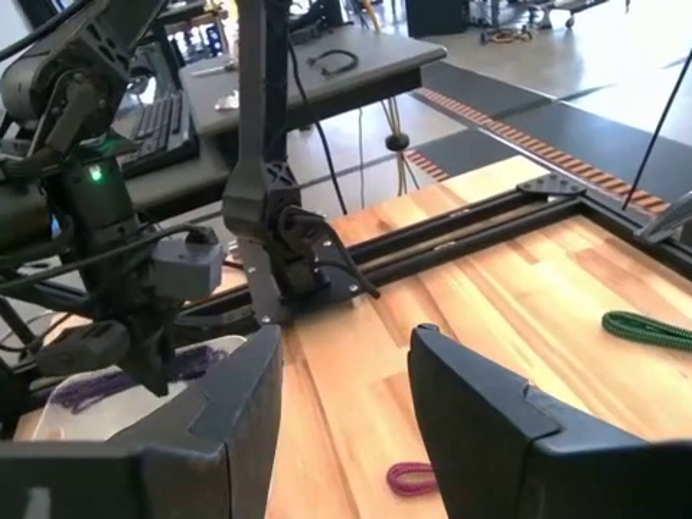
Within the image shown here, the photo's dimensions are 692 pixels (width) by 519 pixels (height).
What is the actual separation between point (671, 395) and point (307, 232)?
1.173ft

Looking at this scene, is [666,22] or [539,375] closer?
[539,375]

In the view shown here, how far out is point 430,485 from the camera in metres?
0.368

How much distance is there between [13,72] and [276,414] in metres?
0.317

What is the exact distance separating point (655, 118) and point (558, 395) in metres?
2.705

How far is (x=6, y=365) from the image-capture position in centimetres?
48.6

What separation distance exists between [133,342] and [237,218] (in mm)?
182

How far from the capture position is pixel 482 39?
172.77 inches

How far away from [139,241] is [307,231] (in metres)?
0.210

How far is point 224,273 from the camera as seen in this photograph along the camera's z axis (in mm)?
655

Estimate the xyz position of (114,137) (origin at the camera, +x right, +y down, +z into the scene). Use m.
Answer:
(-0.176, -0.093, 0.341)

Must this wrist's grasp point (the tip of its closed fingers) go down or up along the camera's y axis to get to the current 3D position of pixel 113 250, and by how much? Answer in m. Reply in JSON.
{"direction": "up", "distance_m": 0.026}

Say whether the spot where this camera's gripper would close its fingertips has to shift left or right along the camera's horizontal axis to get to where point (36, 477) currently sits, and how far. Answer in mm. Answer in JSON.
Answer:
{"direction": "left", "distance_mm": 24}

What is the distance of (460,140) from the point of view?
2.787 metres

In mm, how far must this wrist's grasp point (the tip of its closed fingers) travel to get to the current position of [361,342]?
402

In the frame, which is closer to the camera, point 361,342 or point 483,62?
point 361,342

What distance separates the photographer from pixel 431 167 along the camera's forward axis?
2581 millimetres

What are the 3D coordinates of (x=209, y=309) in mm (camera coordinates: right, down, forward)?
(-175, 63, 584)

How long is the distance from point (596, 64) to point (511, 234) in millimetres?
3373

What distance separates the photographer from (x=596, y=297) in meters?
0.499

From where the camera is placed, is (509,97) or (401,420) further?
(509,97)

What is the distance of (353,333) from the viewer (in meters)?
0.519

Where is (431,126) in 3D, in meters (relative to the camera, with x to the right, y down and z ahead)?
(0.543, -0.855, 3.049)

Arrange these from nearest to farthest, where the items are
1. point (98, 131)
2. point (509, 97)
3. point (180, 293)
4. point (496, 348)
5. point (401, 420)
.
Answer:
point (98, 131)
point (180, 293)
point (401, 420)
point (496, 348)
point (509, 97)

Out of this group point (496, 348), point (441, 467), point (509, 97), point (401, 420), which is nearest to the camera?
point (441, 467)

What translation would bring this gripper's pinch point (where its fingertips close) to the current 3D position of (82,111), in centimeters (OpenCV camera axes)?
(-17.4, -11.7, 18.3)

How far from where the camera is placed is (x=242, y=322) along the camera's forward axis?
549 millimetres
